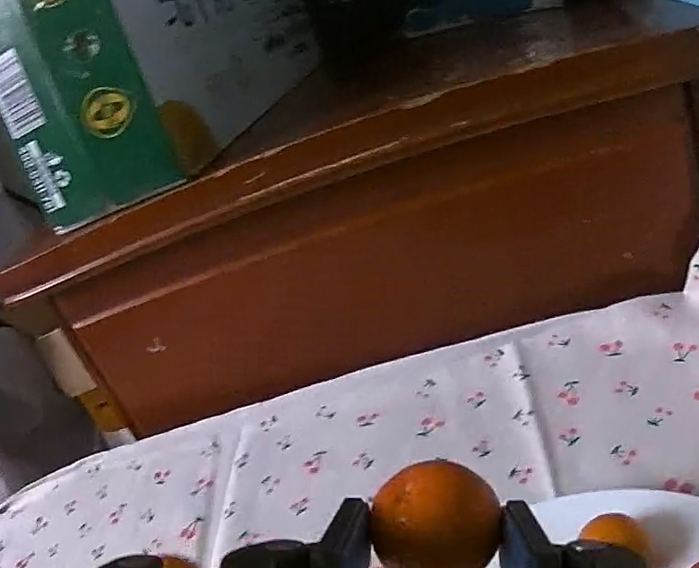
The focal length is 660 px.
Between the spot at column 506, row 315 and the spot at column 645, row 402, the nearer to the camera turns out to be the spot at column 645, row 402.
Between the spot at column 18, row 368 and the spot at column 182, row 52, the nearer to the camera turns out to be the spot at column 182, row 52.
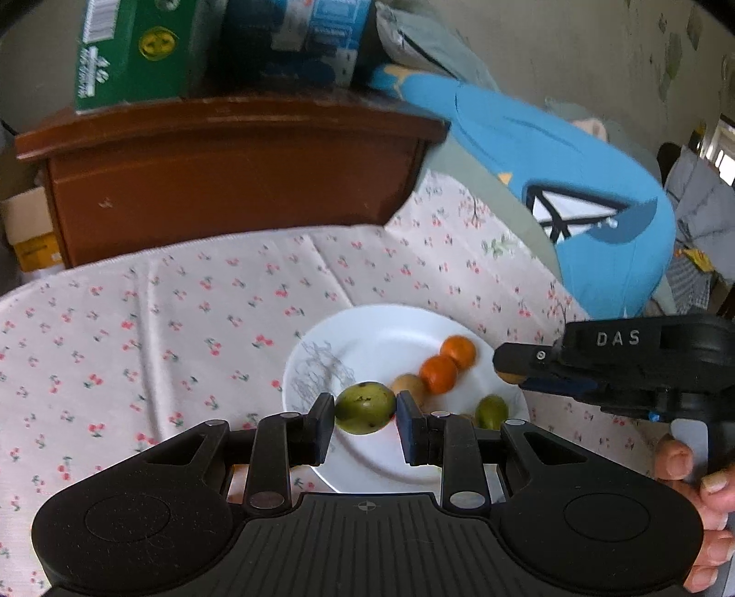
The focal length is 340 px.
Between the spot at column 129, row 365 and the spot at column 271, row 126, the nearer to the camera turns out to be the spot at column 129, row 365.
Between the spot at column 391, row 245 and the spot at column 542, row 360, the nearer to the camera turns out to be the spot at column 542, row 360.
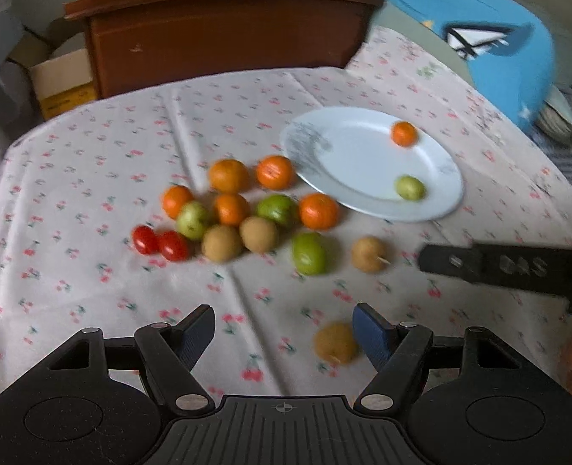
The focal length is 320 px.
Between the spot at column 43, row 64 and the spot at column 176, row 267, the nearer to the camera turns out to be the spot at column 176, row 267.
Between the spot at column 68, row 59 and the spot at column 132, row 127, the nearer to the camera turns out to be the spot at column 132, row 127.
